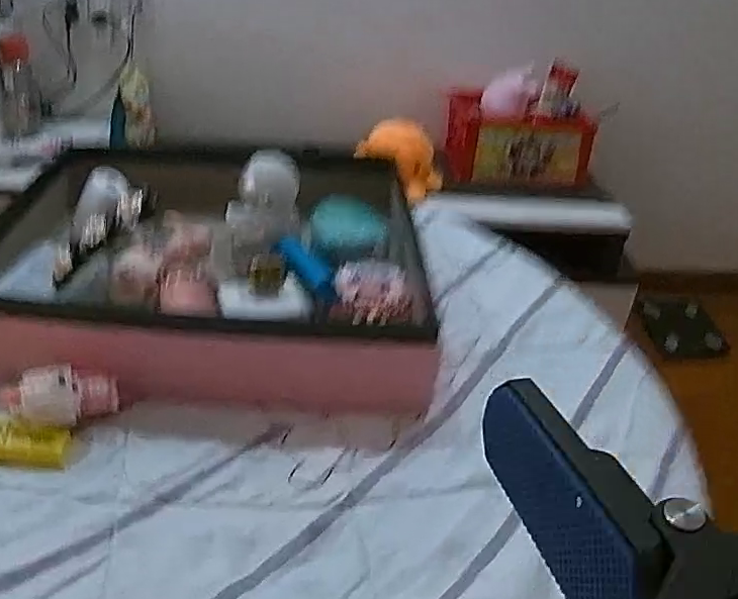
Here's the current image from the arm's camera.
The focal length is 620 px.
Guess how far the spot at (164, 62) is from the lens. In m, please.
About 1.36 meters from the camera.
Report the depth value at the spot at (526, 207). In m, please.
Roughly 1.28 meters.
How far are the spot at (662, 40) and the spot at (81, 421) from each other? In m, please.
That's roughly 1.63 meters.
Estimate the camera's range to the spot at (371, 418). In m, please.
Close to 0.32 meters.
Find the depth of the spot at (81, 421). In m, please.
Roughly 0.29 meters from the viewpoint.
Work out how far the spot at (47, 54) is from the spot at (317, 177). In m, please.
I'd say 1.20 meters.
Is the spot at (317, 177) nearer than 0.4 meters to the camera or not? Return a boolean.
false
